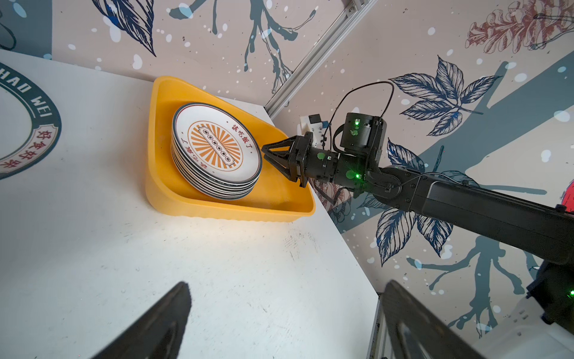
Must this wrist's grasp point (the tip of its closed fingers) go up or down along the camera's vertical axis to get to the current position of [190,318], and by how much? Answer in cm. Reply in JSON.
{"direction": "down", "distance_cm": 12.1}

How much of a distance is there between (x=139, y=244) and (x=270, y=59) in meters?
0.54

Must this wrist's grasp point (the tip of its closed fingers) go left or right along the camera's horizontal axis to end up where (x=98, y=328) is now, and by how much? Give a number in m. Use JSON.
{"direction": "left", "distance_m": 0.187}

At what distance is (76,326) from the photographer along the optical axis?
7.60 inches

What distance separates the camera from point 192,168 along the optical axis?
0.32 meters

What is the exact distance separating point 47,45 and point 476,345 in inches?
31.07

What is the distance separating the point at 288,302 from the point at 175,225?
0.787ft

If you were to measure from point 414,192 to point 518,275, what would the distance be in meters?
0.45

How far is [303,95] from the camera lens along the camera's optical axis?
72.7 centimetres

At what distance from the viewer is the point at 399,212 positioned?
23.84 inches

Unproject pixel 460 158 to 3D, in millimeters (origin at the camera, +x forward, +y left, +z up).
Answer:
(504, -439, 39)

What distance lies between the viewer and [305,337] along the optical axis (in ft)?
1.19

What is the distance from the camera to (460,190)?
0.28 meters

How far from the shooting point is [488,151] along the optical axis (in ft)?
1.56

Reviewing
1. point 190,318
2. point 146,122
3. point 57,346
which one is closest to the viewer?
point 57,346

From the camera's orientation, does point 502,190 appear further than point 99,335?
Yes

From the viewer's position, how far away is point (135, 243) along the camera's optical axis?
26.0 centimetres

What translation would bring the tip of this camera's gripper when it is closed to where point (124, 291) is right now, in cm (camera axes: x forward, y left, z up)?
(13.5, 18.3, -7.3)

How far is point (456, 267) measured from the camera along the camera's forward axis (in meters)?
0.55

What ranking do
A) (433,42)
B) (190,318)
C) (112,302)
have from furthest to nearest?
1. (433,42)
2. (190,318)
3. (112,302)

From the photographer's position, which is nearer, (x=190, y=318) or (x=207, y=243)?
(x=190, y=318)

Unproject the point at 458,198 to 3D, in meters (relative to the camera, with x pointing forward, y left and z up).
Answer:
(0.275, -0.236, -0.030)

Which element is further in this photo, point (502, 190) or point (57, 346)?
point (502, 190)

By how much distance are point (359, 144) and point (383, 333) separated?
490 mm

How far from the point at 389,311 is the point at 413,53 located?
0.64m

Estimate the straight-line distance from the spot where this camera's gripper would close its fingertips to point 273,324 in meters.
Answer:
0.30

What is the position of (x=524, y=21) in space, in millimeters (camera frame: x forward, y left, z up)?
(419, -499, 300)
